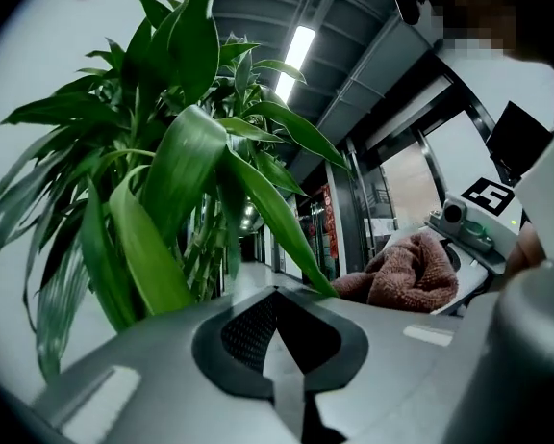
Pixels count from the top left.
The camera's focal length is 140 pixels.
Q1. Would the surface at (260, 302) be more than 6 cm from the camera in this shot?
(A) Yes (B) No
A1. (A)

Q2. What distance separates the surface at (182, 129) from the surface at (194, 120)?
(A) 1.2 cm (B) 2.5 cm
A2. (A)

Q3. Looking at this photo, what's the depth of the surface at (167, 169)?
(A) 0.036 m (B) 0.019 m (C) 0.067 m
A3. (C)

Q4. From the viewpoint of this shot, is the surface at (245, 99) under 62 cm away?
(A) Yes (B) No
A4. (A)

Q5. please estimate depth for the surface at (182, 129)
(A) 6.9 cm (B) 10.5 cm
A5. (A)

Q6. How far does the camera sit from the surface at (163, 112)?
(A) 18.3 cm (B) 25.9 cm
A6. (A)

